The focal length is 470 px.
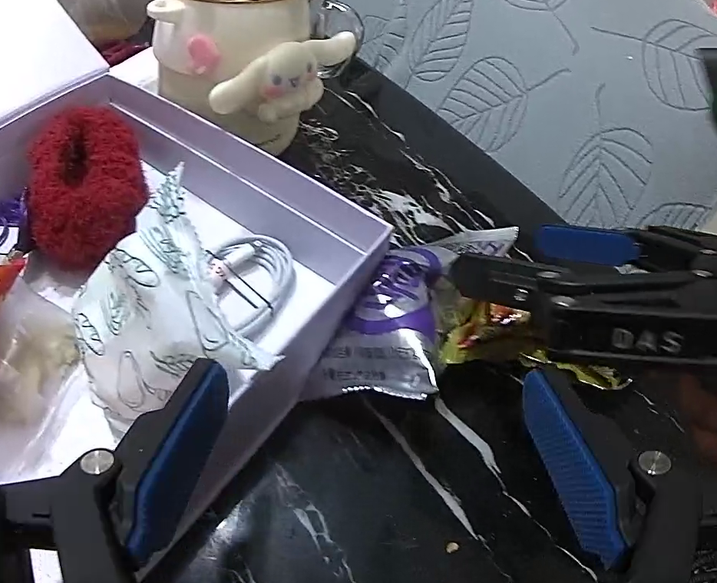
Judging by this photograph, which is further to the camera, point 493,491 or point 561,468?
point 493,491

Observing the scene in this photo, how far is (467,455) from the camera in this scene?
20.2 centimetres

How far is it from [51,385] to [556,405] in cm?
19.8

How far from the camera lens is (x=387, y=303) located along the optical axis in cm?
19.3

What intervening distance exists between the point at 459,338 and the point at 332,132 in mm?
206

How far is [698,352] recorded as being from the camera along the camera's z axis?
11.1 centimetres

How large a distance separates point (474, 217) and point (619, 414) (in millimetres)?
159

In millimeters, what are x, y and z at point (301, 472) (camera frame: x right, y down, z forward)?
(-24, 76, 186)

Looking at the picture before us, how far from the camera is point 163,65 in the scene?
230 millimetres

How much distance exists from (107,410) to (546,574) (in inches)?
7.59

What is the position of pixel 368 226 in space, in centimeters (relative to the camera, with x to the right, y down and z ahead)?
(0.5, -2.9, 20.9)

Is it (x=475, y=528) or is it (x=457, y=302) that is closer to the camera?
(x=475, y=528)

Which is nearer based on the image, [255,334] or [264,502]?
[264,502]

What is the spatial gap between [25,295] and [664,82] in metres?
0.477

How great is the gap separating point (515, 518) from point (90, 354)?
0.621 ft

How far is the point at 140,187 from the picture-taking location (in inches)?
8.85

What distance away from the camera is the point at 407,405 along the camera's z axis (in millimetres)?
214

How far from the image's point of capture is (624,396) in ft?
0.766

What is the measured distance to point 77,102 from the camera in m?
0.240

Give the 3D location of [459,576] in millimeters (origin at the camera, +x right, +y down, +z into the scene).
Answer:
(40, 119, 166)

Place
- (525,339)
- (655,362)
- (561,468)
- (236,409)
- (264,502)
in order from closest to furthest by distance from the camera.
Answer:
(561,468), (655,362), (236,409), (264,502), (525,339)

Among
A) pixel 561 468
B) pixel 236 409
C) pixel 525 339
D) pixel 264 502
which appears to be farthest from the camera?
pixel 525 339

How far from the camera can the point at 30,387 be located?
0.163 m
